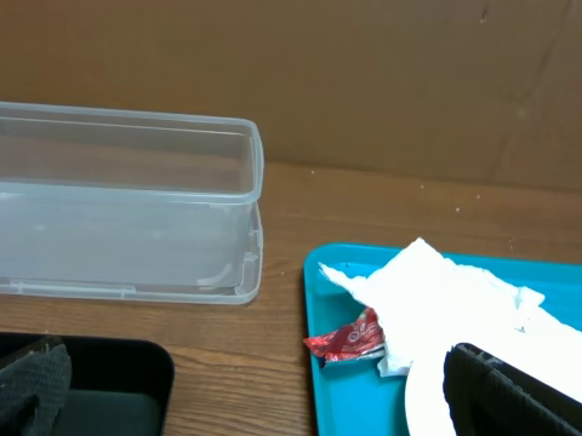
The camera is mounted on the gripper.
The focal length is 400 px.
Between the surface at (514, 256) and the napkins at (452, 303), the greater distance from the camera belongs to the surface at (514, 256).
The camera sees the wrapper at (349, 339) at a depth of 29.1 centimetres.
Between the surface at (463, 259) and the surface at (113, 407), the one more in the foreground is the surface at (113, 407).
In camera coordinates, the surface at (286, 409) has a depth of 25.9 centimetres.
